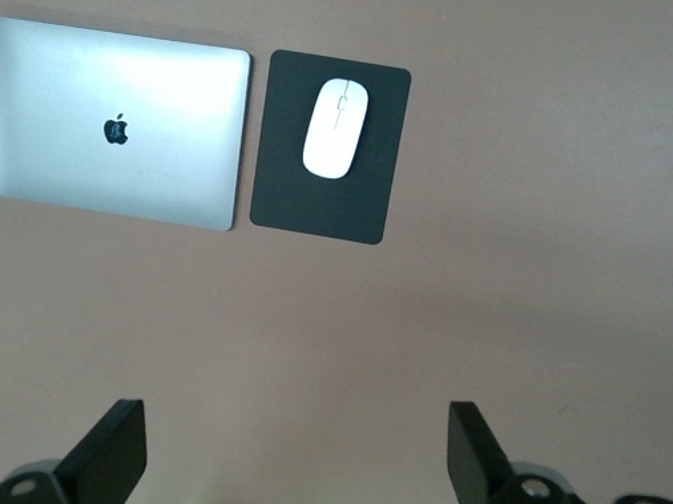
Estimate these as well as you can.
(1) If this shot were printed on clear film and looked at from the back, would the mouse appear on the right or left of the silver laptop?
Solution: left
(2) To avoid crossing, the arm entering from the image's right edge should take which object, the silver laptop or the mouse?
Solution: the mouse
(3) If a list named the silver laptop as the compact one and the mouse as the bulky one, would the list contain an error?
Solution: yes
(4) If a claw at its widest opening fit the silver laptop with no room to spare, could it pick up the mouse?
Solution: yes
